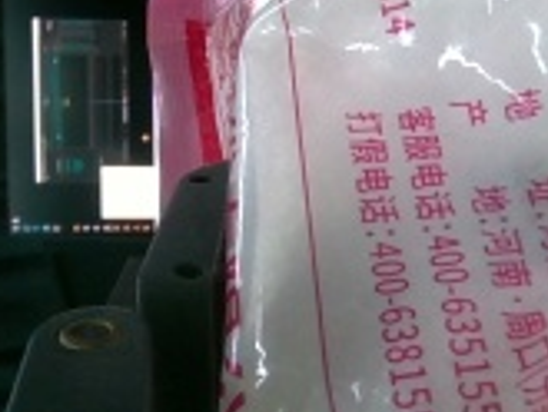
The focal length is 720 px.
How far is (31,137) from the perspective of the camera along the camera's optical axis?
2.118m

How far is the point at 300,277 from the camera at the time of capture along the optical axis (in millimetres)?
90

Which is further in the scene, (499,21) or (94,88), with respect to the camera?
(94,88)

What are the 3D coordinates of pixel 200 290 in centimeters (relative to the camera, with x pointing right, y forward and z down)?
(-0.9, 8.8, 1.0)

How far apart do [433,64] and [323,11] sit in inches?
0.87

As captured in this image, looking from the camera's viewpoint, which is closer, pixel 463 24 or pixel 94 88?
pixel 463 24

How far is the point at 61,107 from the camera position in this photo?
2.115 meters

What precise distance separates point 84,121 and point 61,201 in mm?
242

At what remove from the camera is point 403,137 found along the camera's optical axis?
0.322 ft

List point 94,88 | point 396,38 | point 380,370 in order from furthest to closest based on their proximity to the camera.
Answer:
point 94,88 → point 396,38 → point 380,370

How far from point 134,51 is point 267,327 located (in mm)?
2119

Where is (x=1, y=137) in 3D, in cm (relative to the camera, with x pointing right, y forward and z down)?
(-89.1, 241.6, -22.2)

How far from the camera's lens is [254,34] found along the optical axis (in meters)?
0.119

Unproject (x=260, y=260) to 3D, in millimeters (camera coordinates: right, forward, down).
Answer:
(-2, 91, 7)

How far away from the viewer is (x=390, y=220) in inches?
3.63

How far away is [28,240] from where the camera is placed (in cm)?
215.3

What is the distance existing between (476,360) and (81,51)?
2.160 m

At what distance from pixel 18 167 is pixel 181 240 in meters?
2.155

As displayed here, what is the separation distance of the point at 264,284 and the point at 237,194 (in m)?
0.015

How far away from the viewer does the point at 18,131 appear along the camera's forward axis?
211.8cm

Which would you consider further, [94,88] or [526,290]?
[94,88]

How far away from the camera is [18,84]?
2.115m

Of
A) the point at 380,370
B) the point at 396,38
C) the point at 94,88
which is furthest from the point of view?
the point at 94,88
